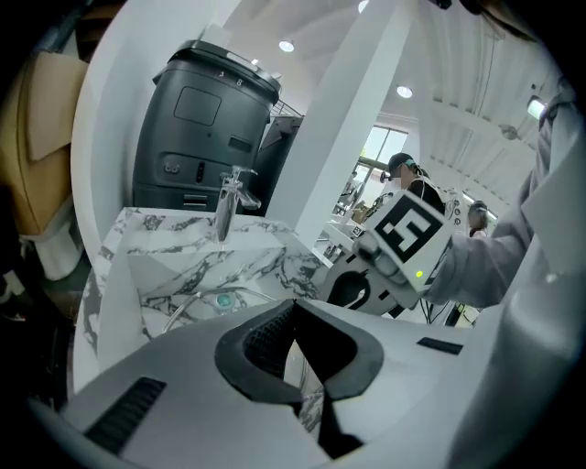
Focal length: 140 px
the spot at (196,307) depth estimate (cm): 26.6
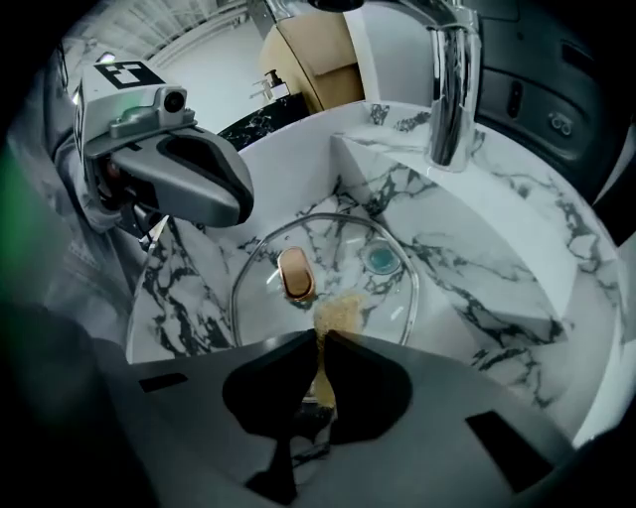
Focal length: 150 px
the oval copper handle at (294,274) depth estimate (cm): 16.8
